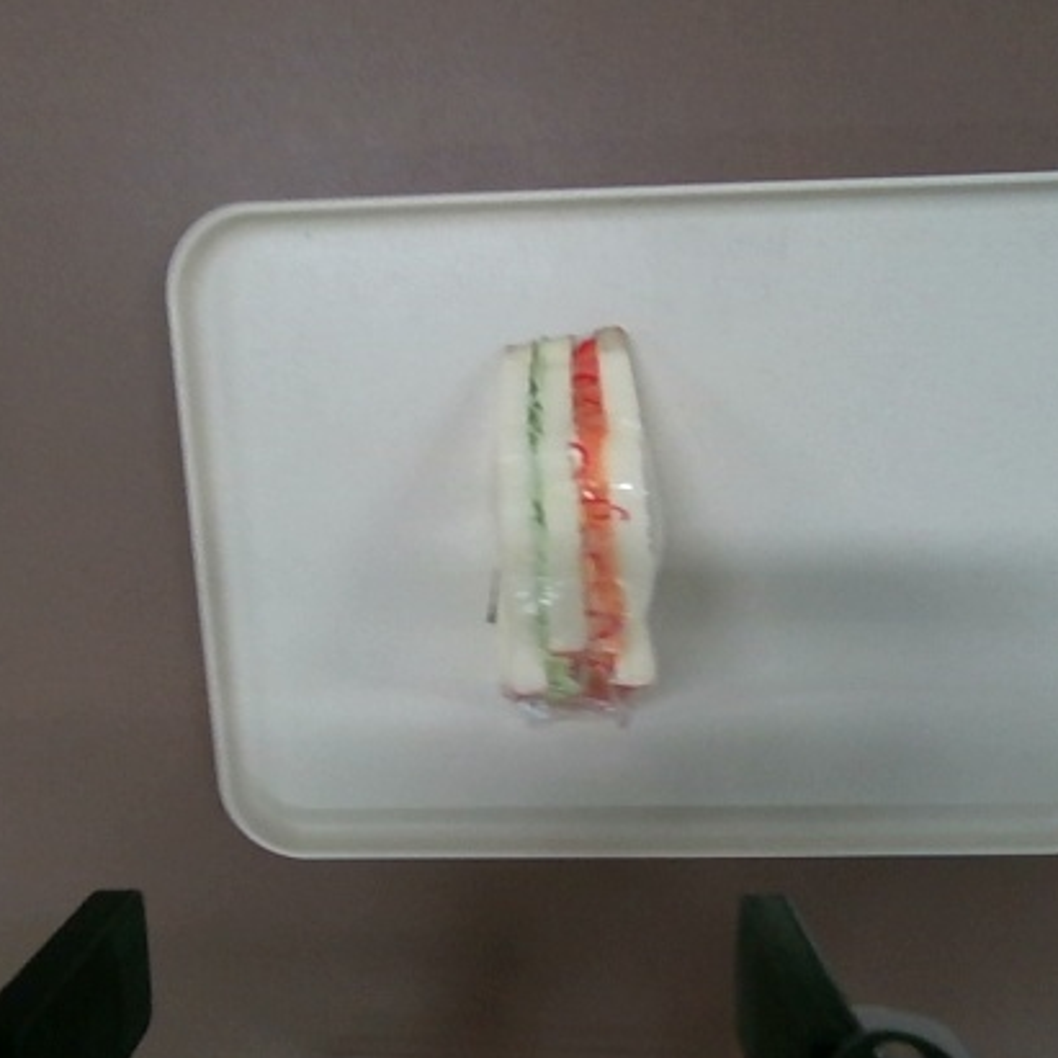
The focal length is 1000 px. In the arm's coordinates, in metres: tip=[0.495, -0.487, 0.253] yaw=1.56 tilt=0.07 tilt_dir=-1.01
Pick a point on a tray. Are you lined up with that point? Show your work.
Tray: at (915, 384)
Going straight down, the gripper lands at: (512, 650)
Error right in the picture ~ 0.149 m
Error up in the picture ~ 0.080 m
Picture right, in the arm's axes = (cos(yaw), sin(yaw)) = (cos(1.56), sin(1.56)) = (0.011, 1.000)
Picture up, in the arm's axes = (-sin(yaw), cos(yaw)) = (-1.000, 0.011)
Move = error right * picture right + error up * picture up = 0.149 * (0.011, 1.000) + 0.080 * (-1.000, 0.011) = (-0.078, 0.150) m
New position = tip + move = (0.495, -0.487) + (-0.078, 0.150) = (0.417, -0.337) m
Length of the move = sqrt((-0.078)**2 + 0.150**2) = 0.169 m
Lined up (within 0.02 m)? 0.169 >= 0.02, so no
